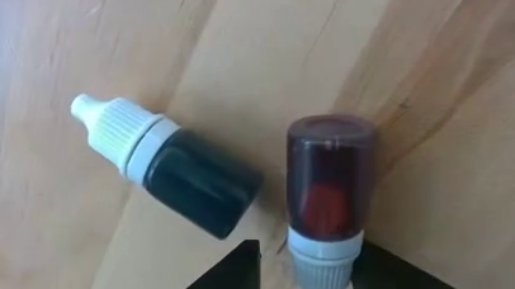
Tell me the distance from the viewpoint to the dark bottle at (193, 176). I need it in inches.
3.8 in
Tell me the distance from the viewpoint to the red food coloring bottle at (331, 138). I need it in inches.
3.3 in
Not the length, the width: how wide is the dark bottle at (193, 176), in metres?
0.016 m
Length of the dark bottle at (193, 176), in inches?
2.0 in
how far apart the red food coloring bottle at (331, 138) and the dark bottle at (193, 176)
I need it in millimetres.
33 mm
